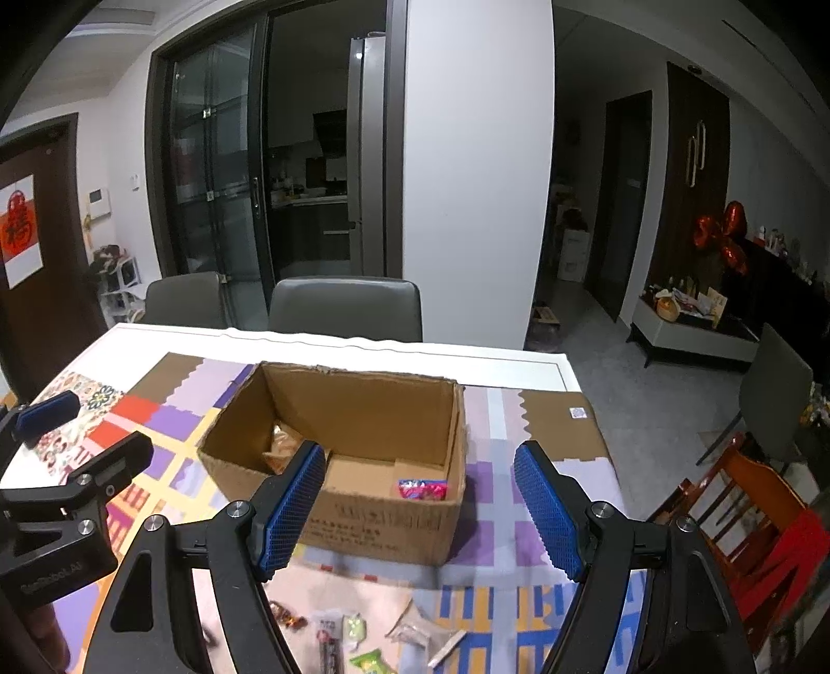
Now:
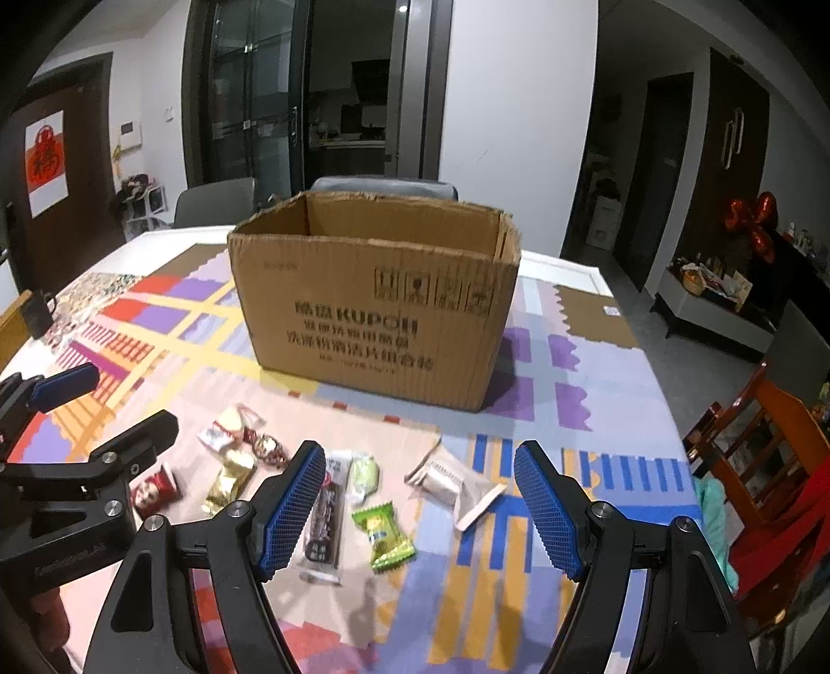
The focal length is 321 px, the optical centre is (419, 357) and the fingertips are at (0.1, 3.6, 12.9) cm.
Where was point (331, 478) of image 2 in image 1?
[329, 635]
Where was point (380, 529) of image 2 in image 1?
[372, 669]
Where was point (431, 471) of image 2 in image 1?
[404, 630]
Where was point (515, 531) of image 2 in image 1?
[476, 660]
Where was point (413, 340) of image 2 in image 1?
[378, 538]
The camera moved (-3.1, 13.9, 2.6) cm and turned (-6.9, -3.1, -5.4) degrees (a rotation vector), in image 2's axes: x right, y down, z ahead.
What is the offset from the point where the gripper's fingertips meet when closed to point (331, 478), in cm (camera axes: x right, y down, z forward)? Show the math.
In image 1: (329, 635)
Lens distortion: too large to triangulate
Depth ≈ 21.6 cm
Right of the camera ≈ -6.5 cm
Down from the camera ≈ 8.8 cm
Offset = (right, down, depth) - fingertips = (-6.5, 8.8, 21.6) - (0.1, 3.6, 12.9) = (-6.6, 5.2, 8.7) cm
Is that point where the fingertips would close? no
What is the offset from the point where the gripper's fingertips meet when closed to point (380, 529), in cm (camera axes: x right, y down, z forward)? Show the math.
In image 1: (372, 669)
Lens distortion: too large to triangulate
Depth ≈ 19.2 cm
Right of the camera ≈ -2.6 cm
Down from the camera ≈ 11.6 cm
Offset = (right, down, depth) - fingertips = (-2.6, 11.6, 19.2) - (0.1, 3.6, 12.9) = (-2.7, 8.0, 6.3) cm
Is that point where the fingertips would close? no
